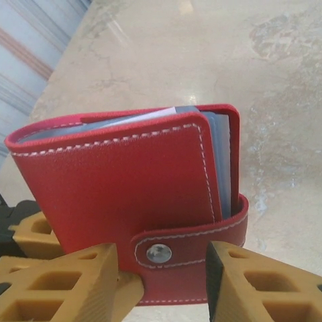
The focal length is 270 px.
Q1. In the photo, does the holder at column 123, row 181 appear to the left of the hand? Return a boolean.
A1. True

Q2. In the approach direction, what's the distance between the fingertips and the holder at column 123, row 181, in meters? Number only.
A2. 0.005

